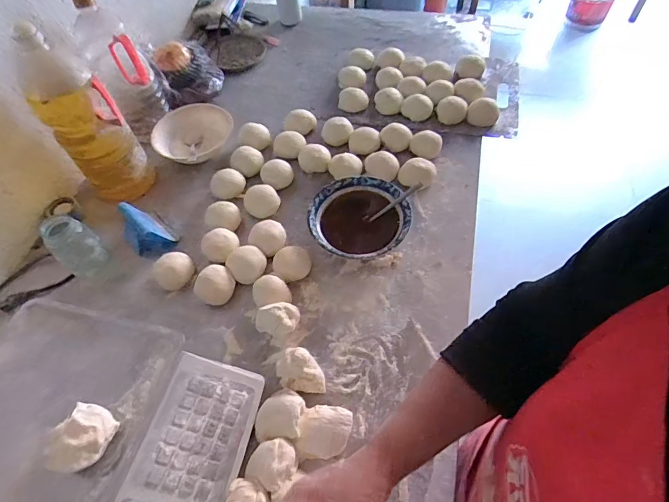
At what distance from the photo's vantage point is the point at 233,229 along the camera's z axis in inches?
29.90

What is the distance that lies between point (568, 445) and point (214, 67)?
3.447 feet

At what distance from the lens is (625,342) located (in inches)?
9.37

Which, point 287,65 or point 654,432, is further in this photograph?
point 287,65

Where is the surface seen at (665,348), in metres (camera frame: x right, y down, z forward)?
(0.172, 0.050, 0.212)

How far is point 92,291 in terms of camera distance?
0.710 metres

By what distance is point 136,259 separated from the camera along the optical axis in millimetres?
759

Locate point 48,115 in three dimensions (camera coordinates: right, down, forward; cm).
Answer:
(-45.7, -21.6, 65.2)

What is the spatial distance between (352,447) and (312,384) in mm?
97

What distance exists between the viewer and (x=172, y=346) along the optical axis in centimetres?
52.9

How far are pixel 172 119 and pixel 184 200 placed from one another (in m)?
0.191

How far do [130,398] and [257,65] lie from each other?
3.011ft

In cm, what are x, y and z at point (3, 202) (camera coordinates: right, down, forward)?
(-57.1, -8.3, 70.3)

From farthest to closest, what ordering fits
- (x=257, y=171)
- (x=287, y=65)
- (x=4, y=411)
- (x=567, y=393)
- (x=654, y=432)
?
(x=287, y=65), (x=257, y=171), (x=4, y=411), (x=567, y=393), (x=654, y=432)

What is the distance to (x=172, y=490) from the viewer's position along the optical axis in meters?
0.477

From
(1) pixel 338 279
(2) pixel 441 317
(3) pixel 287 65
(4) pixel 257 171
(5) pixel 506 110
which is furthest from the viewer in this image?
(3) pixel 287 65

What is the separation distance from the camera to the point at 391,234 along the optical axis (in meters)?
0.705

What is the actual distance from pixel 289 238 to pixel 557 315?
0.507 metres

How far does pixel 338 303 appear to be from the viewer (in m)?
0.671

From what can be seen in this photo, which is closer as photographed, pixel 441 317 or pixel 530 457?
pixel 530 457

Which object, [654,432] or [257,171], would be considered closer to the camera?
[654,432]

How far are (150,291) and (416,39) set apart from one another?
0.958 meters

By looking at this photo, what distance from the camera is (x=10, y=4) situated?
655mm
